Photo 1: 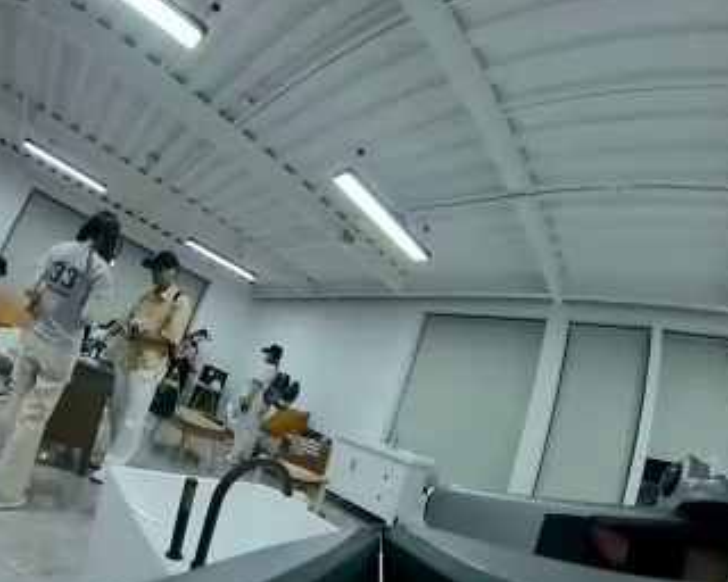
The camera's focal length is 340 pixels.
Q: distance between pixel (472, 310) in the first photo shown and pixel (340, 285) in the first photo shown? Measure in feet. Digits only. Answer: 7.2
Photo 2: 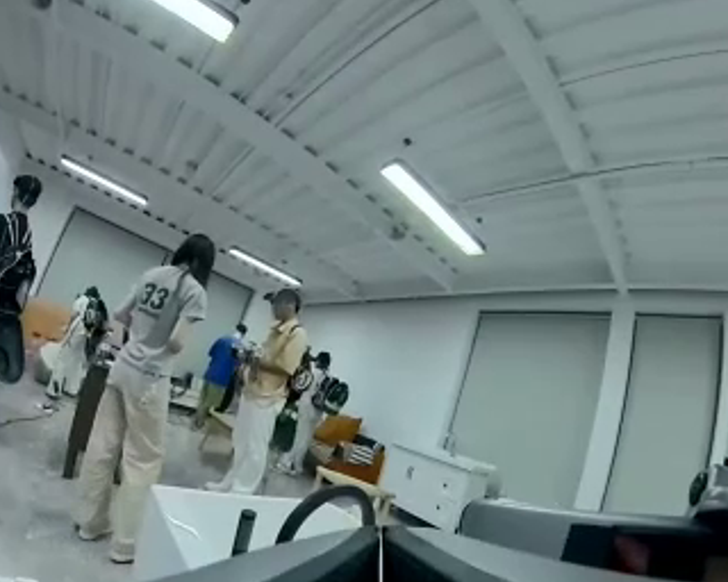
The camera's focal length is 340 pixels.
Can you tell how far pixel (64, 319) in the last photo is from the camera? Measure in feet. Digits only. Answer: 13.9
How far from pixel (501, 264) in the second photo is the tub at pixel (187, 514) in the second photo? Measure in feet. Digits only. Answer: 12.3
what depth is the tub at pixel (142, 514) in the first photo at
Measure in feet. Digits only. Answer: 2.3
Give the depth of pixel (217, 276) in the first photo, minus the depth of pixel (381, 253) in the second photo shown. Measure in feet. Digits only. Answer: 2.7
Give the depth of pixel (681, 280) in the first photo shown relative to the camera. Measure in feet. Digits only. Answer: 8.2
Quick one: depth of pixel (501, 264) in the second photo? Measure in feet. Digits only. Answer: 12.4
